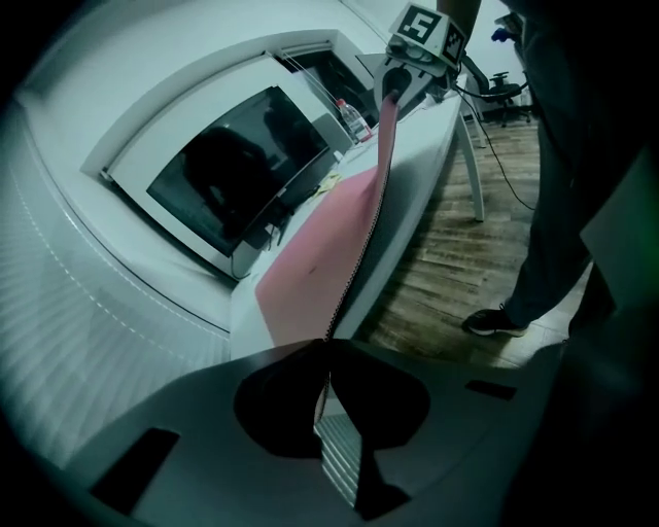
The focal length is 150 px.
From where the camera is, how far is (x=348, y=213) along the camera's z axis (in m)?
0.30

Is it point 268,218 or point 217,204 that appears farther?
point 268,218

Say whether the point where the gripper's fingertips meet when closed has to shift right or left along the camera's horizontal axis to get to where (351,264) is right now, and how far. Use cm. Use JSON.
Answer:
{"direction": "right", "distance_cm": 2.4}

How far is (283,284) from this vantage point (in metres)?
0.31

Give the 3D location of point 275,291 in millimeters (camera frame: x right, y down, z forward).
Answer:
(-112, 61, 320)

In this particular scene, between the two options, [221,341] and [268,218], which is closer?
[221,341]

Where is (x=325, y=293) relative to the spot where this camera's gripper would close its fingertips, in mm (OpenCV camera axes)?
(-10, -12, 96)

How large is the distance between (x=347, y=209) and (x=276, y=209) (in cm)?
44.3

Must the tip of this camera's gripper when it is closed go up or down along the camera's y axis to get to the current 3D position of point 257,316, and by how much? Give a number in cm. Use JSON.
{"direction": "down", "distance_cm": 6.4}

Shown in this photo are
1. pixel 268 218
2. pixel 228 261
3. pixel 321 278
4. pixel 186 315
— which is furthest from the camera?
pixel 228 261

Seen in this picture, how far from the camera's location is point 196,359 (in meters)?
0.25

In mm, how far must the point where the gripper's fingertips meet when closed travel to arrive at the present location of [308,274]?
167

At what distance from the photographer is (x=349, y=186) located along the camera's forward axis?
397 millimetres

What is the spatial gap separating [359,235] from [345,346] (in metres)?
0.17

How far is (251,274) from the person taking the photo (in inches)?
22.16

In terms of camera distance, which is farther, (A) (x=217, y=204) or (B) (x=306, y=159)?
(B) (x=306, y=159)

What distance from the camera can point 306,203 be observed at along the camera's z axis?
0.63m

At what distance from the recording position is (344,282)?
19.4 cm

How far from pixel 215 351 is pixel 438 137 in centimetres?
76.2

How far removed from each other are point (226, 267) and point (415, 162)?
901 millimetres

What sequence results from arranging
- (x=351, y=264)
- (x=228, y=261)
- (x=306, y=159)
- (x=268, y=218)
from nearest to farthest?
(x=351, y=264), (x=306, y=159), (x=268, y=218), (x=228, y=261)

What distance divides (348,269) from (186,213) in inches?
21.53

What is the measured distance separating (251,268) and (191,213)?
1.048 feet

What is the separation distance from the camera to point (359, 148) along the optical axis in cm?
66.1

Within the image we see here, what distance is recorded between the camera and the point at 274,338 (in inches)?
8.91

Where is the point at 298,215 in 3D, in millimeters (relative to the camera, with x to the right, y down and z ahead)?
(-118, -191, 598)

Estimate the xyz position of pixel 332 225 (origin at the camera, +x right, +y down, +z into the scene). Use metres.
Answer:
(0.009, -0.079, 0.320)
